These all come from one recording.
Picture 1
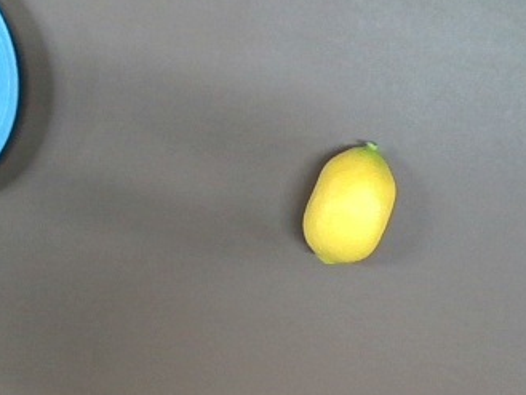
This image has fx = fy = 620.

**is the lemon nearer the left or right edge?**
Right.

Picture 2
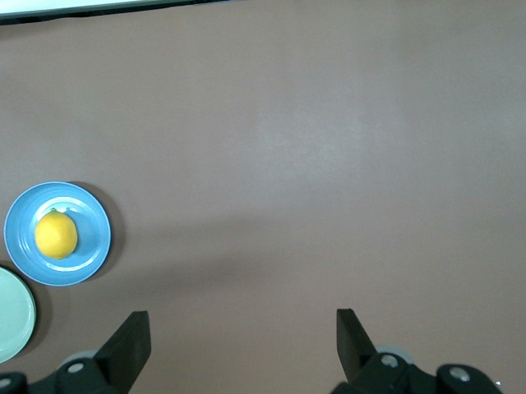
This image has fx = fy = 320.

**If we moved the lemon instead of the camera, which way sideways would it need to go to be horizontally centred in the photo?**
Right.

